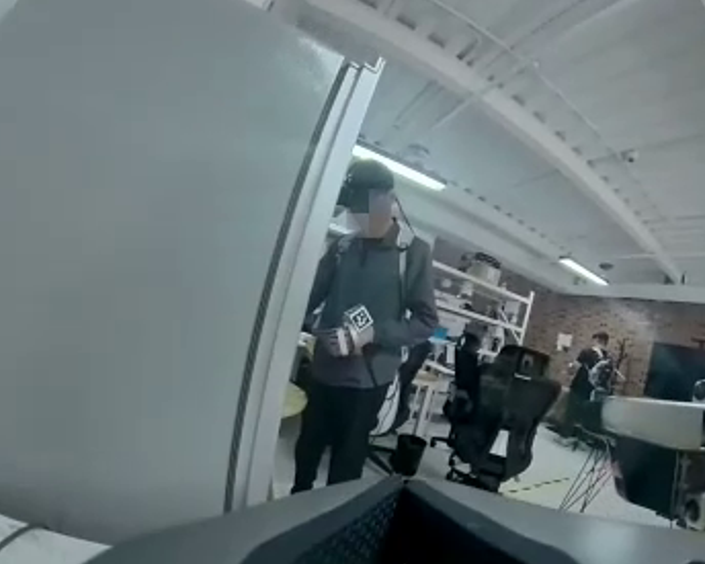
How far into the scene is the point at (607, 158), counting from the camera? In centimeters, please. 203.6
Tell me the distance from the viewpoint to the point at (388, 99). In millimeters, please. 2537
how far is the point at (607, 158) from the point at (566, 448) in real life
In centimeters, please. 339.2
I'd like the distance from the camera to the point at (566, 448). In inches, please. 116.8
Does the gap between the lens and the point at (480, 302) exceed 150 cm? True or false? True
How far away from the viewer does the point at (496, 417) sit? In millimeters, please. 1522
